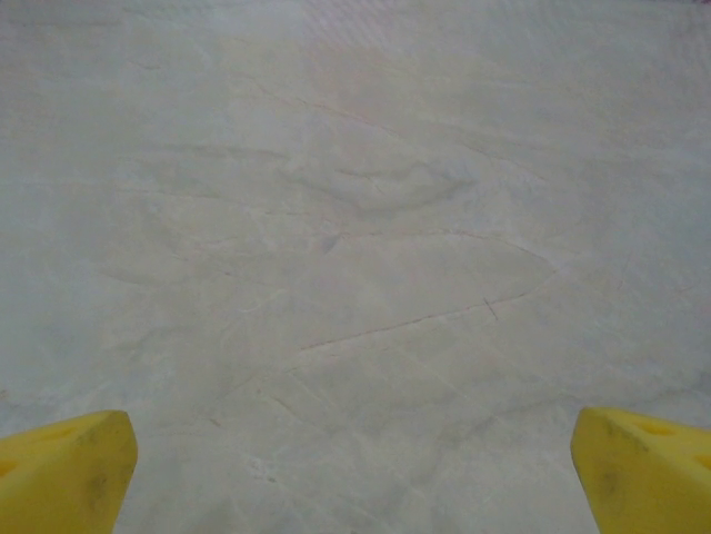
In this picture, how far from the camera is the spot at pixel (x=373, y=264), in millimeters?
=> 193 mm
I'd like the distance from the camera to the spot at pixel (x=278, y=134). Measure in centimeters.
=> 24.1 cm
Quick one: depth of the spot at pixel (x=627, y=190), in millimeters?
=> 229 mm
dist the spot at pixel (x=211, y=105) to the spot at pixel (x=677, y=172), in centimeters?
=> 26.6 cm
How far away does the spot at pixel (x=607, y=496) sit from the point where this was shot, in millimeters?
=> 83 mm
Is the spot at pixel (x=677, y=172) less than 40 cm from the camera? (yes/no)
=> yes
